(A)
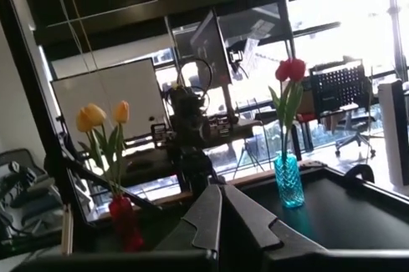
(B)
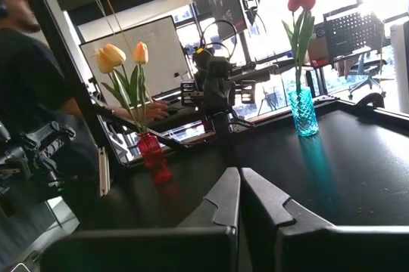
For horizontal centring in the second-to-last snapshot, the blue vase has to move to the left.
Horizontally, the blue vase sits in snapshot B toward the right.
